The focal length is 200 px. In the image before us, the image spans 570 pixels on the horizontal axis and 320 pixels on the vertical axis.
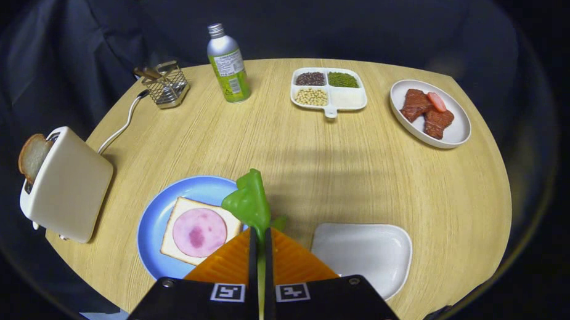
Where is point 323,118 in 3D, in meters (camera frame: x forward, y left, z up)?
(0.377, -0.075, 0.090)

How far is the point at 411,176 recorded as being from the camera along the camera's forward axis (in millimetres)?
288

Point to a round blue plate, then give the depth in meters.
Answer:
(156, 221), 0.255 meters

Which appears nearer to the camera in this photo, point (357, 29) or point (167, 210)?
point (167, 210)

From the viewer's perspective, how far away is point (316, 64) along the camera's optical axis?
50.6cm

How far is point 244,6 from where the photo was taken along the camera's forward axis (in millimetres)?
427

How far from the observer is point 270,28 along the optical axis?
1.630 feet

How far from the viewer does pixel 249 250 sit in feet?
0.366

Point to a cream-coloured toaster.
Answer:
(69, 194)

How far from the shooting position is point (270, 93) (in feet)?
1.435

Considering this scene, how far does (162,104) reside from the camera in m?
0.433

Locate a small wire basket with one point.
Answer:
(167, 84)

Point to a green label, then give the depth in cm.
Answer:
(227,66), 33.5 cm

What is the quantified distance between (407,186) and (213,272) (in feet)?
0.994

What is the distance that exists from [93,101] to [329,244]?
3.782 feet

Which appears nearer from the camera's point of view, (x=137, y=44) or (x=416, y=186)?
(x=416, y=186)

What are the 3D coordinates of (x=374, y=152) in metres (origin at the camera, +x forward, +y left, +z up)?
(0.323, -0.153, 0.013)

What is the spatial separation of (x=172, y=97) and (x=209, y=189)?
1.032 feet

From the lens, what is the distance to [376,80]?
1.434 ft

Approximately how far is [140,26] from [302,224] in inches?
40.11

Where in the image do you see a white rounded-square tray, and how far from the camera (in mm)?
[365,251], 225 mm

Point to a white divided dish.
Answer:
[329,87]

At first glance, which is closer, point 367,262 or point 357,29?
point 367,262
